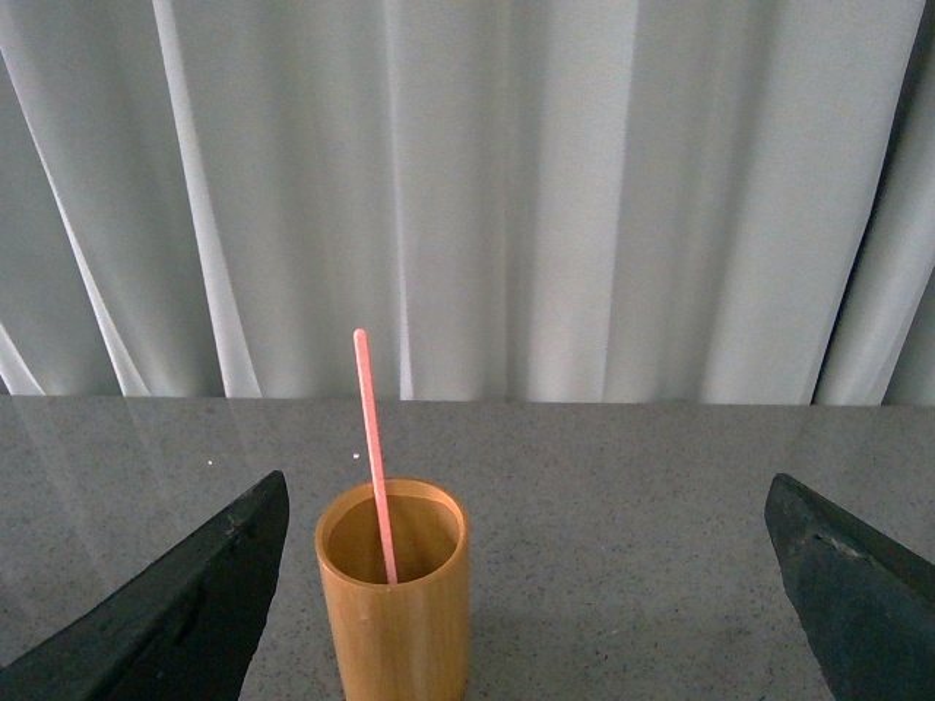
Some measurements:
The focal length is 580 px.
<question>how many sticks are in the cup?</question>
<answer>just one</answer>
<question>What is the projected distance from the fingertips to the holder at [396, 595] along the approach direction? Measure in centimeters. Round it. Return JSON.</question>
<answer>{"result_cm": 11}</answer>
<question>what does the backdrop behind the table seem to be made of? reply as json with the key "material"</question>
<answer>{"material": "fabric"}</answer>
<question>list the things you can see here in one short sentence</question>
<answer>there's an orange-brown cup with a thin pink stick in it on a grey speckled surface, a grey curtain behind, and two dark gripper fingers at the sides.</answer>
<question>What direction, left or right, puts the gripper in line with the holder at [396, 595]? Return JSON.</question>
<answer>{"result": "left"}</answer>
